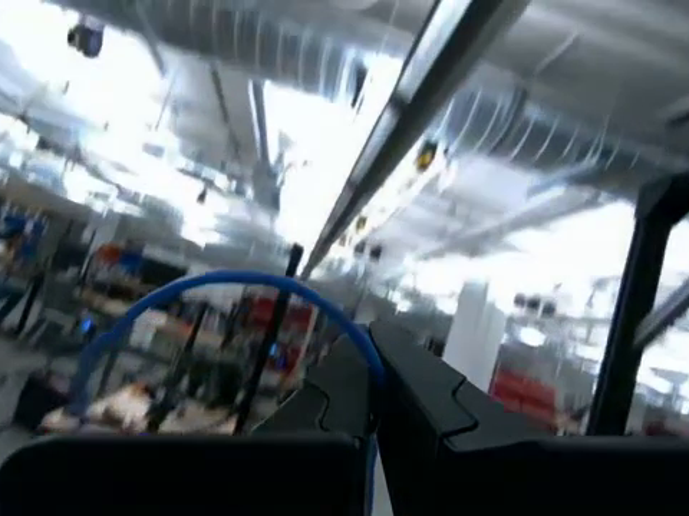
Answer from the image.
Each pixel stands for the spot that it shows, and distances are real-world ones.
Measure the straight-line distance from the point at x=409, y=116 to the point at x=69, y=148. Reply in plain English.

They're about 4.76 meters apart.

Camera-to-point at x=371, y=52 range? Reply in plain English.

I'd estimate 2.45 meters.

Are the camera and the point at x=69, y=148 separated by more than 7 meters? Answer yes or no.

No.

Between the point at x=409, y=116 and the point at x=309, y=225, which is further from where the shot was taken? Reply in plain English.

It's the point at x=309, y=225.

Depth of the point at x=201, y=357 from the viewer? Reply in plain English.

Maybe 3.14 meters.

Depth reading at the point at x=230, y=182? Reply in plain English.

It's roughly 5.42 meters from the lens.

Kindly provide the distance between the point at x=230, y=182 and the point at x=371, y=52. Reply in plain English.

roughly 3.32 meters

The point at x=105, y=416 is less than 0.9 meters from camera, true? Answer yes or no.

No.

